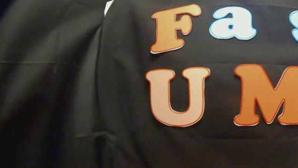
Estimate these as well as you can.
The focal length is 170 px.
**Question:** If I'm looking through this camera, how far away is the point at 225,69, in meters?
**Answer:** 0.750

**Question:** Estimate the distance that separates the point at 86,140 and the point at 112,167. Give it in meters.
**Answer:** 0.266

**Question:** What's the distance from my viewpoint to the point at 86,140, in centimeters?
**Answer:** 88.0

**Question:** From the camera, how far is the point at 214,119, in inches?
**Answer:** 29.3

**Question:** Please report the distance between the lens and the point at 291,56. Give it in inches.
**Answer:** 23.9

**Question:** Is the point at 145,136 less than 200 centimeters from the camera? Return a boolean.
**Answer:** true

